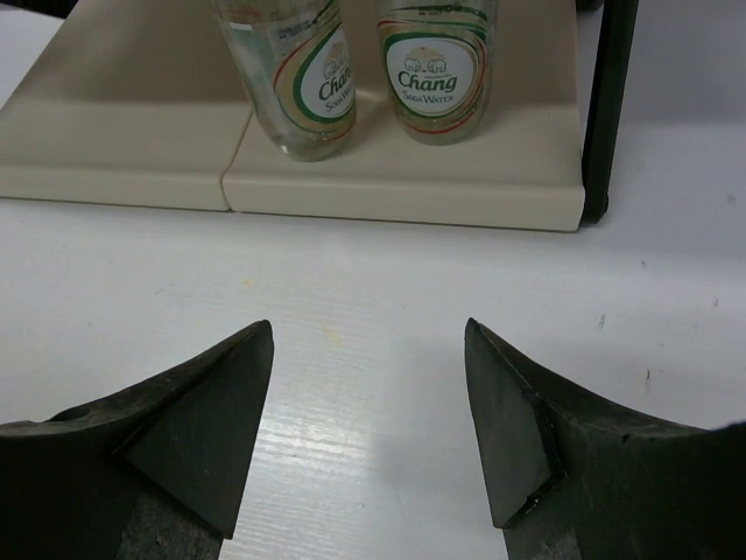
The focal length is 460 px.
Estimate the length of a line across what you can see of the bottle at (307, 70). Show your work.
Real size ≈ 5.9 cm
Endpoints: (245, 84), (348, 62)
Apparent size = sqrt((348 - 245)^2 + (84 - 62)^2) = 105 px
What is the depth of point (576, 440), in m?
0.062
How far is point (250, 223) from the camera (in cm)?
31.8
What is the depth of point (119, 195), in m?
0.331
